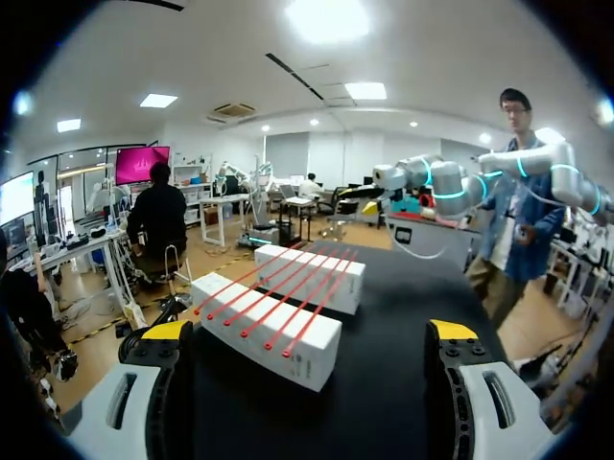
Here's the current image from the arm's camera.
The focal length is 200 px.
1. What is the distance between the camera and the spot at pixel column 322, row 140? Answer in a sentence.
The spot at pixel column 322, row 140 appears at a camera distance of 531 centimeters.
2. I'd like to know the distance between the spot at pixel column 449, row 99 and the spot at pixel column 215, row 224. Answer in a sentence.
In the real scene, the spot at pixel column 449, row 99 and the spot at pixel column 215, row 224 are separated by 541 centimeters, point to point.
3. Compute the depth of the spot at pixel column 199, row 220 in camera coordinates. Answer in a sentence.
The depth of the spot at pixel column 199, row 220 is 443 centimeters.
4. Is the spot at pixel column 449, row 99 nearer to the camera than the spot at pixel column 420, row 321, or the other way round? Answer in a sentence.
Between the spot at pixel column 449, row 99 and the spot at pixel column 420, row 321, the nearer to the camera turns out to be the spot at pixel column 420, row 321.
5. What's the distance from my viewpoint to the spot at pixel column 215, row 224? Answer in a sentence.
In camera coordinates, the spot at pixel column 215, row 224 has a depth of 446 centimeters.
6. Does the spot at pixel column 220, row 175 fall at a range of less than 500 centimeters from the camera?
Yes.
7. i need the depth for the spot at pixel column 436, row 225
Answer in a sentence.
Relative to the camera, the spot at pixel column 436, row 225 sits at a depth of 160 centimeters.
